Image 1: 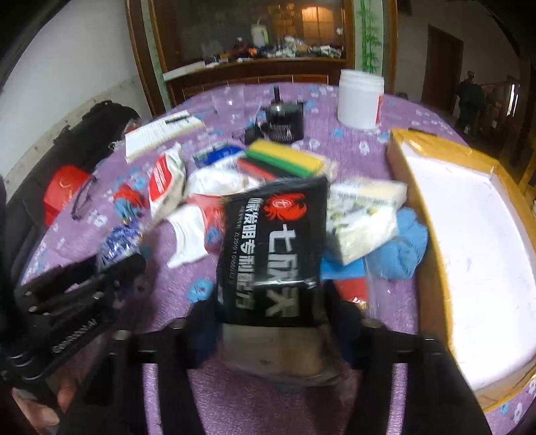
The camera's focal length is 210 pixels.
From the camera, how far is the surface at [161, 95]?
In camera coordinates, the surface at [161, 95] has a depth of 125.0 cm.
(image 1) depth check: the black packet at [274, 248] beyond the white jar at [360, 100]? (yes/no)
no
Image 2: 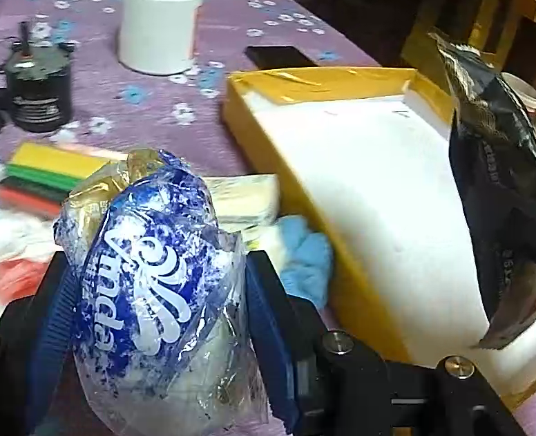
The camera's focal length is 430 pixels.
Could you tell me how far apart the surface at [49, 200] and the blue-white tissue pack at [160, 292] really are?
Between the surface at [49, 200] and the blue-white tissue pack at [160, 292], the distance is 15.2 cm.
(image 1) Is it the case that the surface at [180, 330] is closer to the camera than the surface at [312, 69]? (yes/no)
yes
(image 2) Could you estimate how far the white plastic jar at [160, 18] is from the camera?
The camera is separated from the white plastic jar at [160, 18] by 36.9 cm.
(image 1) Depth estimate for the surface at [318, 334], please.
The estimated depth of the surface at [318, 334] from the camera is 8.7 cm.
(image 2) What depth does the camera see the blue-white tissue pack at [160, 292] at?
From where the picture was taken, the blue-white tissue pack at [160, 292] is about 9.6 cm away.
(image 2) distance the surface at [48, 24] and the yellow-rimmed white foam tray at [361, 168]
In the real scene, the surface at [48, 24] and the yellow-rimmed white foam tray at [361, 168] are separated by 41.2 cm, point to point.
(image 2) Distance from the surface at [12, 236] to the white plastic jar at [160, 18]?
The distance from the white plastic jar at [160, 18] to the surface at [12, 236] is 27.7 cm.
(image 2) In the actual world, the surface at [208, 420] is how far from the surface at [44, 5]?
Measured in 3D, the distance from the surface at [208, 420] to the surface at [44, 5] is 58.8 cm.
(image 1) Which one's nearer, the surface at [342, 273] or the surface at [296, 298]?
Of the surface at [342, 273] and the surface at [296, 298], the camera is closer to the surface at [296, 298].
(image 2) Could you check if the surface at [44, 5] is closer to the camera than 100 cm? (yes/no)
yes
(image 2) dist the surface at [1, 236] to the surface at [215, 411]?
The segment joining the surface at [1, 236] and the surface at [215, 411] has a length of 14.2 cm.
